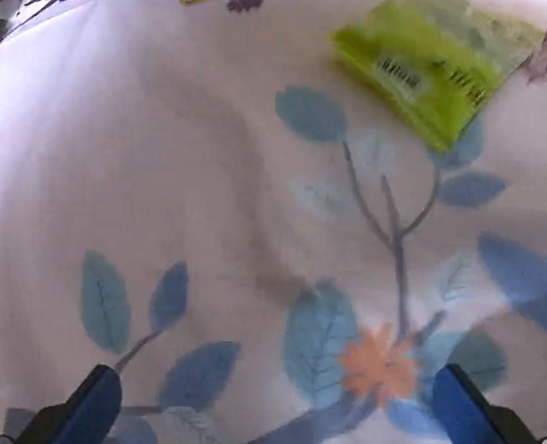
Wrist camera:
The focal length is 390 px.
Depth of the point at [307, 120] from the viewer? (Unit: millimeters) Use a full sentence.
From the lens, the point at [307, 120] is about 161 mm away.
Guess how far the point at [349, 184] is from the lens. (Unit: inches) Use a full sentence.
Along the camera's viewing axis, the point at [349, 184] is 5.6 in out.
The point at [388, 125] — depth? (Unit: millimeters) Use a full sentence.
In camera coordinates, the point at [388, 125] has a depth of 150 mm.
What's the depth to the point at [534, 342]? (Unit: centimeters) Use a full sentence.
The camera is separated from the point at [534, 342] by 10.2 cm.
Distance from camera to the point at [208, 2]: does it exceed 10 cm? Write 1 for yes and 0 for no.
1
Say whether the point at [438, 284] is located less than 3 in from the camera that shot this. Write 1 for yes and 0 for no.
0
